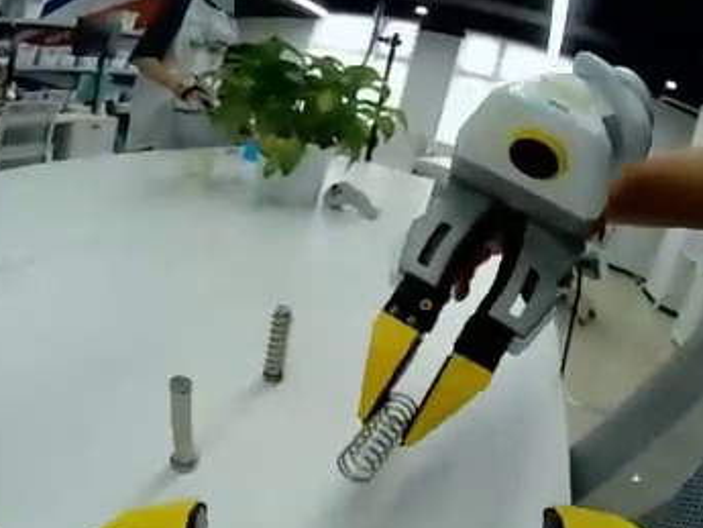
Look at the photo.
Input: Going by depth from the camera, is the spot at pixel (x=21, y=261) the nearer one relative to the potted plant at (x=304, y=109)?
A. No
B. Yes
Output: B
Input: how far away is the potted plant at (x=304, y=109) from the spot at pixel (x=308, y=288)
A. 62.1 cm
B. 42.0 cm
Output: B
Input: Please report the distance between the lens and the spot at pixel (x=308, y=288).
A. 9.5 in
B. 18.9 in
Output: B
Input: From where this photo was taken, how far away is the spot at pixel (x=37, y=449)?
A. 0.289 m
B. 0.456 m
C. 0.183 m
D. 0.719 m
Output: C
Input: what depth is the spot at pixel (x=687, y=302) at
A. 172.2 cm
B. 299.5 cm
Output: B
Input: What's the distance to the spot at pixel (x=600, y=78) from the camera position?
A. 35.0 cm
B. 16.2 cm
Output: B
